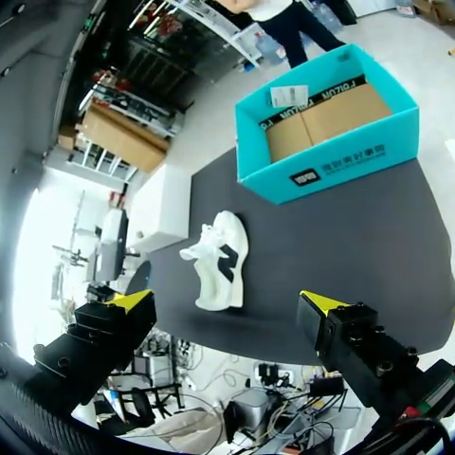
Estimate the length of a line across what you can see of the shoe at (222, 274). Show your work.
Real size ≈ 24.2 cm
Edge pixels: (207, 225), (232, 306)
Size in pixels = sqrt((232 - 207)^2 + (306 - 225)^2) = 85 px
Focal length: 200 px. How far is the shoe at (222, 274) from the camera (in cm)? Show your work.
Distance = focal length * real size / size in pixels = 200 * 24.2 / 85 = 56.9 cm
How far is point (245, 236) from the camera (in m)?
0.58
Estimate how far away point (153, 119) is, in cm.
307.5
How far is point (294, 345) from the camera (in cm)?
38.5
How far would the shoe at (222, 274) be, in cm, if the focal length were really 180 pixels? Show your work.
Distance = focal length * real size / size in pixels = 180 * 24.2 / 85 = 51.2 cm
